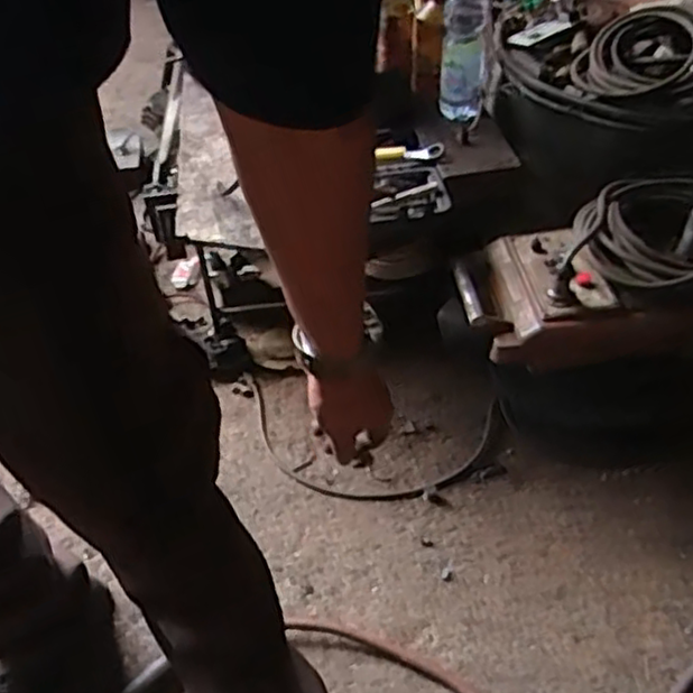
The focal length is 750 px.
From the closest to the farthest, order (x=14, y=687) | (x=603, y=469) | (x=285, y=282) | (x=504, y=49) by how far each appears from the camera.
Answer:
(x=285, y=282)
(x=14, y=687)
(x=603, y=469)
(x=504, y=49)

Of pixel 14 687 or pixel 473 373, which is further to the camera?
pixel 473 373

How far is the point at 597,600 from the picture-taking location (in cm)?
103.3

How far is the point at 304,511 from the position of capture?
1157mm

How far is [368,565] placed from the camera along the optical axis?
1.080 metres

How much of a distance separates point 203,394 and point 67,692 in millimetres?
558

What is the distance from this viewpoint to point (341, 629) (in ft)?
3.336

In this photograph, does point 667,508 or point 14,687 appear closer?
point 14,687

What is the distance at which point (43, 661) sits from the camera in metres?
0.941

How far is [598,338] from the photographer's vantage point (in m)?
1.027

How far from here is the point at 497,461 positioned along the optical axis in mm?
1193

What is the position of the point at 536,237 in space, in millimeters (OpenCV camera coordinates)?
(276, -158, 1105)

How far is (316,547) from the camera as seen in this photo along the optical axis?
43.80 inches

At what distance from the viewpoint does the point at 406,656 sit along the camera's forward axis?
0.992 m

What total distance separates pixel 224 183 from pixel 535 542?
0.769 meters

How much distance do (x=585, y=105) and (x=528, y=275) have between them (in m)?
0.300

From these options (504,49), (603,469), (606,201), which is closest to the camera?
(606,201)

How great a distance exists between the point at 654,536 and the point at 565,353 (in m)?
0.317

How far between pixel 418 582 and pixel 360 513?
14.1cm

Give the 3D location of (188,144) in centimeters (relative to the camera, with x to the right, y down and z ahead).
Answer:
(-28.2, -35.9, 134.1)

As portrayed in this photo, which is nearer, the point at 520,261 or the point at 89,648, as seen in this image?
the point at 89,648

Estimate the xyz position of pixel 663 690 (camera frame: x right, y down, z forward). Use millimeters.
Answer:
(405, 441, 956)

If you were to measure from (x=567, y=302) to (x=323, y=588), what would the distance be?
1.731 feet
